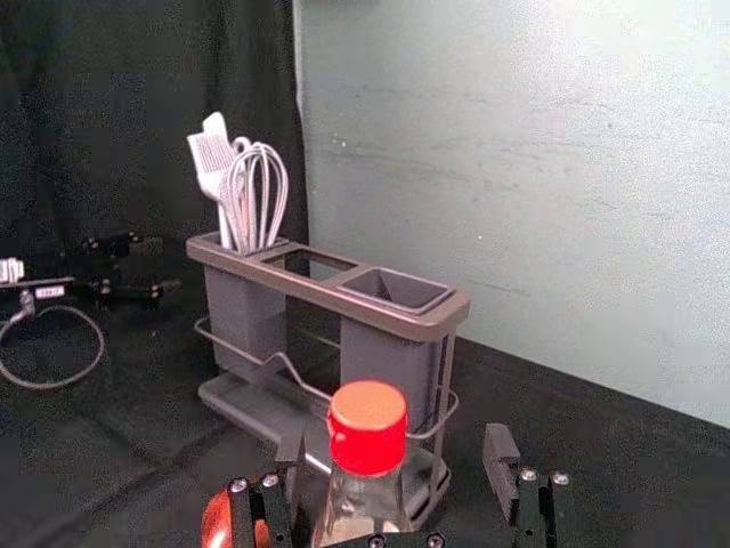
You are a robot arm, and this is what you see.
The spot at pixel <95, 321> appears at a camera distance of 557 mm.
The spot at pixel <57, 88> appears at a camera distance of 721 mm.
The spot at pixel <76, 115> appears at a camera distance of 750 mm.
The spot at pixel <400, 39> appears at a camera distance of 797 mm.
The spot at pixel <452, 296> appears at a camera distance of 289 mm.
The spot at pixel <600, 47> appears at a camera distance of 627 mm.
